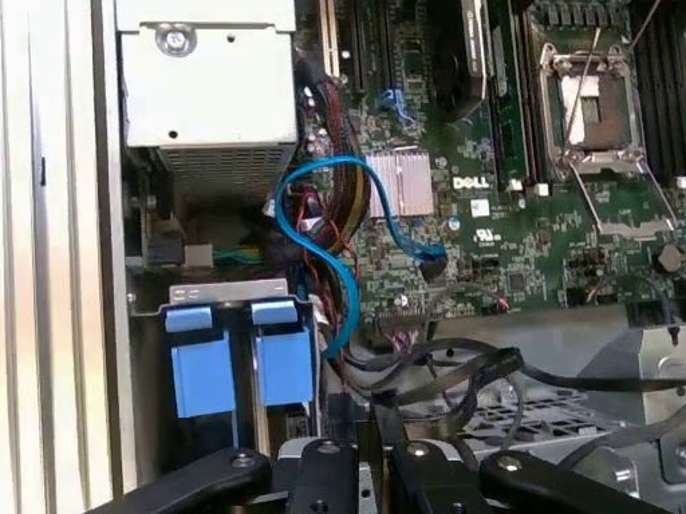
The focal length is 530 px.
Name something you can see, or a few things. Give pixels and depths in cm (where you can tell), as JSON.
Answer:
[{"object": "dark flat cable", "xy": [478, 375]}, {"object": "green board", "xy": [520, 193], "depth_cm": 37.6}]

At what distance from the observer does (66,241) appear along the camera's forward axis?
1.078ft

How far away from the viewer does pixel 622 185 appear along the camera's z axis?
0.401 m

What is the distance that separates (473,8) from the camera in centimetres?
30.0

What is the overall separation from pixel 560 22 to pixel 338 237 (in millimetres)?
252

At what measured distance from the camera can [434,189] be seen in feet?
1.199

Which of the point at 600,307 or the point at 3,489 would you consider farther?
the point at 600,307

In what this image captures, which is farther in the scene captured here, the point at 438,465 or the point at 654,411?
the point at 654,411

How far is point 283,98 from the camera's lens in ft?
0.646

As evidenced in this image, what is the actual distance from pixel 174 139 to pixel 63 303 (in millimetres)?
194

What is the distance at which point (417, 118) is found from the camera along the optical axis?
36.5 cm

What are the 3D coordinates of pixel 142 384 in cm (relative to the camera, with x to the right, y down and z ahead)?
(-7.5, 4.8, 19.6)

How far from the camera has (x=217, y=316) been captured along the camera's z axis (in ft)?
0.662

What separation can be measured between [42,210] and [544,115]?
1.141 ft

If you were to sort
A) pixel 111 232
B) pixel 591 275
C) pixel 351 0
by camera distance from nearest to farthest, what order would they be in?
pixel 111 232, pixel 351 0, pixel 591 275

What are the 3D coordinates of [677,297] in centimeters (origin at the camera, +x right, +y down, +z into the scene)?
(24.8, 3.0, 40.4)

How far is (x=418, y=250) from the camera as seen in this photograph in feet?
1.178

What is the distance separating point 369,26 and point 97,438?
1.058ft
